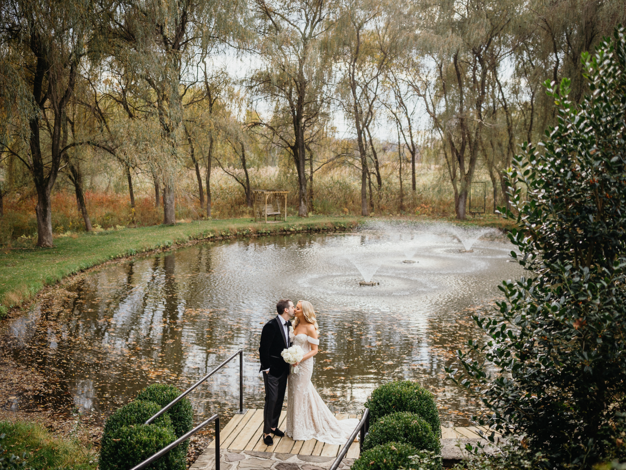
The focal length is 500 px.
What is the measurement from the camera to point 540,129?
30105 mm

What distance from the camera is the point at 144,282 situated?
1617 centimetres

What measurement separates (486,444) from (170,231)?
907 inches

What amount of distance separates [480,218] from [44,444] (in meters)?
31.3

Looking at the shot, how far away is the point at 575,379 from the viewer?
3340mm

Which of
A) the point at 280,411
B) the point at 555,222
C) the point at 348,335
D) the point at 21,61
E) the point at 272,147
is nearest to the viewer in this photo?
the point at 555,222

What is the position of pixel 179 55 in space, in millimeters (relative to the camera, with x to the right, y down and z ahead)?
(-6661, -8938, 24850)

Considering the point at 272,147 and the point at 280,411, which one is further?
the point at 272,147

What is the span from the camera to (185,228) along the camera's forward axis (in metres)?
26.7

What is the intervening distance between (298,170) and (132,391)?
2628 centimetres

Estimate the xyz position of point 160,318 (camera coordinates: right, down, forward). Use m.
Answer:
(-3.77, 2.07, 12.30)

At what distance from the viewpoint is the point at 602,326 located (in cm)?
305

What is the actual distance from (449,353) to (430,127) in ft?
86.3

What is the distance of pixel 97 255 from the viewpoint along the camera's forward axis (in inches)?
749

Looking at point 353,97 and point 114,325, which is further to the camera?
point 353,97

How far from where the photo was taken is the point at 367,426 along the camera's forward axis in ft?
19.2

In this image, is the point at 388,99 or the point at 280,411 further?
the point at 388,99

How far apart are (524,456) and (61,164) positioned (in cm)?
2300

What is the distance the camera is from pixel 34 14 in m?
16.5

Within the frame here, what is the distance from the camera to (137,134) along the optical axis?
20648mm

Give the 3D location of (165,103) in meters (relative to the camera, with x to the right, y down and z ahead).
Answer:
(-7.58, -6.74, 25.56)

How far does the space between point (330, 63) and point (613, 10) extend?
16.1 meters

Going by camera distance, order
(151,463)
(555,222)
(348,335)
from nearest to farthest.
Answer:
(555,222) → (151,463) → (348,335)
